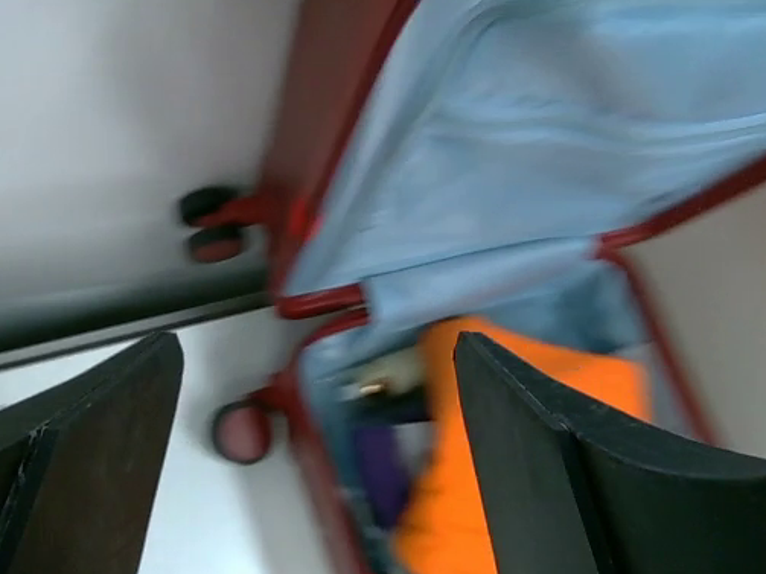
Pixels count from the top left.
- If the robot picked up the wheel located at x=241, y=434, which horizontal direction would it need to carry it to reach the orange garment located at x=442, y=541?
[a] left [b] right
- [b] right
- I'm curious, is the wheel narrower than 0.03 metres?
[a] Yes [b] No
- [b] No
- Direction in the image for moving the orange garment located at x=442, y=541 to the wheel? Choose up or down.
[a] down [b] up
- [b] up
